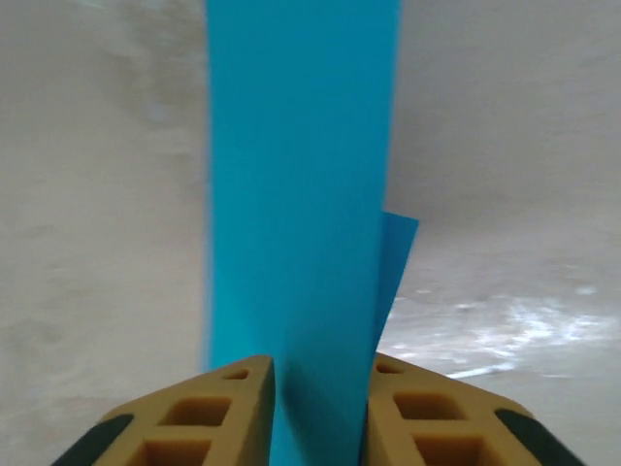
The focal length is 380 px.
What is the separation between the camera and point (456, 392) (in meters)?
0.069

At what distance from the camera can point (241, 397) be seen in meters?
0.070

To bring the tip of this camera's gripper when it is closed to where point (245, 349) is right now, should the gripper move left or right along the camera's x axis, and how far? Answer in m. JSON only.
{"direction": "left", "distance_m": 0.022}

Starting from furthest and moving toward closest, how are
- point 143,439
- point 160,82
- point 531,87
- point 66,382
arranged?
point 66,382 → point 160,82 → point 531,87 → point 143,439

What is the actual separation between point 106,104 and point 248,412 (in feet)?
0.437

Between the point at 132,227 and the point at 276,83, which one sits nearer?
the point at 276,83

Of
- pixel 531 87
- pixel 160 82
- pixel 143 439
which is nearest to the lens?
pixel 143 439

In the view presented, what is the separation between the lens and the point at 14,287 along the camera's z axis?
174mm

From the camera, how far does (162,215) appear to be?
0.152 m

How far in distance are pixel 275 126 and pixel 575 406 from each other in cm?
14.6

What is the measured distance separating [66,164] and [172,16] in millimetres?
74

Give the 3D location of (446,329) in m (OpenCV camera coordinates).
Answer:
(0.052, 0.037, 0.139)

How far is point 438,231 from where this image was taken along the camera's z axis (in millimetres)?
132

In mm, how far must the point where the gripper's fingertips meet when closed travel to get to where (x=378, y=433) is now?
36

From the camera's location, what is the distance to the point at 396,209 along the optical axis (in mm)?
133

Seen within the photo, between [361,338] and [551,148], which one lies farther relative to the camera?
[551,148]

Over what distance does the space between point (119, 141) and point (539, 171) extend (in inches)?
6.02

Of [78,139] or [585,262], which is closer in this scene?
[585,262]

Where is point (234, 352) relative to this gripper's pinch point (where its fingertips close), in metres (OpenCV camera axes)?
(-0.028, 0.011, 0.047)

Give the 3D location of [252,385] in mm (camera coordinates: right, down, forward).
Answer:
(-11, 30, 74)

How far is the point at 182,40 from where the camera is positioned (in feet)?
0.444

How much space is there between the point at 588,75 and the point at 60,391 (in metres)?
0.251

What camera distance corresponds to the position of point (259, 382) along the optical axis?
0.075 m

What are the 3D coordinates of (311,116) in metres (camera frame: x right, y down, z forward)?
(0.002, -0.033, 0.110)

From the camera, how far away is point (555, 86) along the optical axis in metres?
0.116

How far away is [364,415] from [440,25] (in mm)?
115

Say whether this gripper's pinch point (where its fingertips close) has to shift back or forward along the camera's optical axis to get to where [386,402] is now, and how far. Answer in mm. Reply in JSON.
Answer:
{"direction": "back", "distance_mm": 27}
